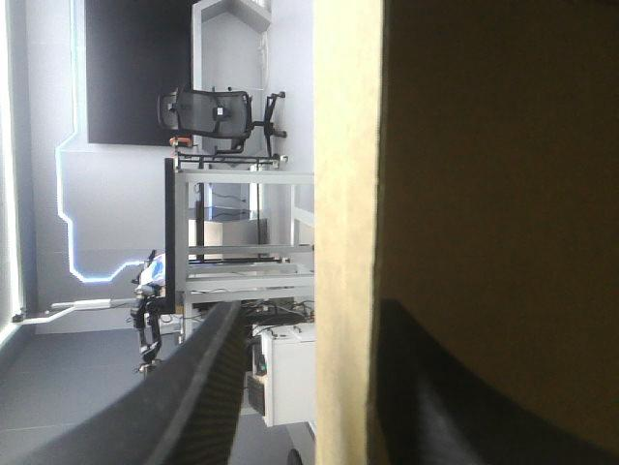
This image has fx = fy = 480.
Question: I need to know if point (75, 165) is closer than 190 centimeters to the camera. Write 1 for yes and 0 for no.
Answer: 0

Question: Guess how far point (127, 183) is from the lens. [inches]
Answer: ~146.2 inches

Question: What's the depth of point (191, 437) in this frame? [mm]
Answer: ~71 millimeters

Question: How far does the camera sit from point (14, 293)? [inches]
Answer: ~135.6 inches

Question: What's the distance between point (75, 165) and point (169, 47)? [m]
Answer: ~1.125 meters

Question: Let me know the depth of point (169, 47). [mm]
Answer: ~3607 millimeters

